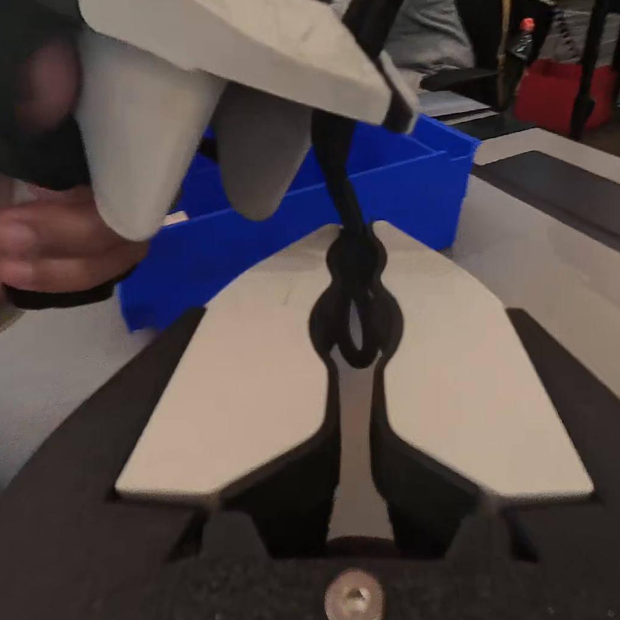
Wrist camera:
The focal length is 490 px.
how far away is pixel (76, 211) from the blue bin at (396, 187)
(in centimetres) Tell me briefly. My estimate is 26.2 cm.
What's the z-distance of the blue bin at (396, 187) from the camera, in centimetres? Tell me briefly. Around 36.4 cm.
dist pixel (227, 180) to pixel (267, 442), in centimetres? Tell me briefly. My estimate is 9.4 cm.
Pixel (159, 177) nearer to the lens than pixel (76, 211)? yes
